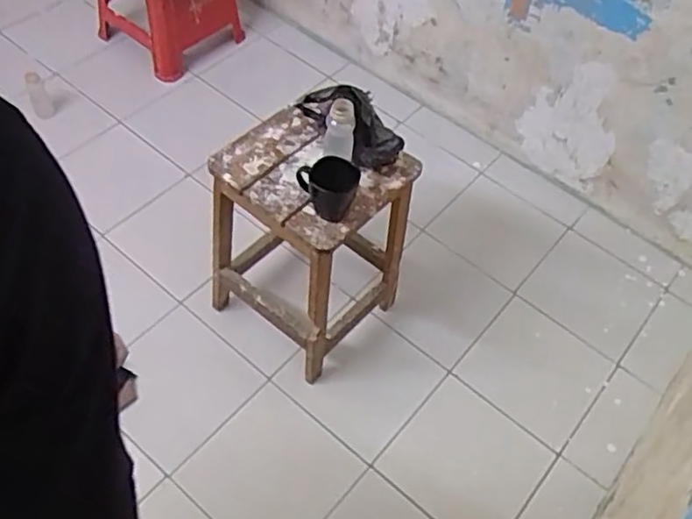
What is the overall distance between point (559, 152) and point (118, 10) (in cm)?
142.8

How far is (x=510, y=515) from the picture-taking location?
4.638ft

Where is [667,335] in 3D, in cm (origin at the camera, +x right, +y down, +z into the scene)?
(81.4, 19.1, 168.7)

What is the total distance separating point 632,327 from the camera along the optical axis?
5.616 ft

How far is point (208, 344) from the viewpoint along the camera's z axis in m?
1.605

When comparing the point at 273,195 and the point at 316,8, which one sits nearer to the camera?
the point at 273,195

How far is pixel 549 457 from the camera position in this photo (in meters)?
1.502

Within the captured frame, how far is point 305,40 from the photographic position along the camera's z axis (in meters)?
2.303

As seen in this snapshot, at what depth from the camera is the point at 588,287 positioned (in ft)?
5.831

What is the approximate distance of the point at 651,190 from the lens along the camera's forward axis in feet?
5.878

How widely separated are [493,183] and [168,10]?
1089 millimetres

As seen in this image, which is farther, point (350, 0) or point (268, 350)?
point (350, 0)

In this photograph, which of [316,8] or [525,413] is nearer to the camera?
[525,413]

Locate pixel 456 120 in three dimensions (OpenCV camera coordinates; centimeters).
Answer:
(34.4, -43.1, 207.2)

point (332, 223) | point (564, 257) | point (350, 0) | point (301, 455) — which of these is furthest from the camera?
point (350, 0)

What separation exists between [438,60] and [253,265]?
0.839 m

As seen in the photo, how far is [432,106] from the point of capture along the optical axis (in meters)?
2.100

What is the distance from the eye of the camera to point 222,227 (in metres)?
1.436

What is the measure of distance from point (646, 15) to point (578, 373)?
84.8 centimetres

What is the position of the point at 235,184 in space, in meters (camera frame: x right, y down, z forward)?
(-0.201, -0.136, 1.209)

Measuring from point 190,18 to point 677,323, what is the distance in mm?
1637

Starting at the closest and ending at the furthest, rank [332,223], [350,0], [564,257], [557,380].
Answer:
[332,223]
[557,380]
[564,257]
[350,0]

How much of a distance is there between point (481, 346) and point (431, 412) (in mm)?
228
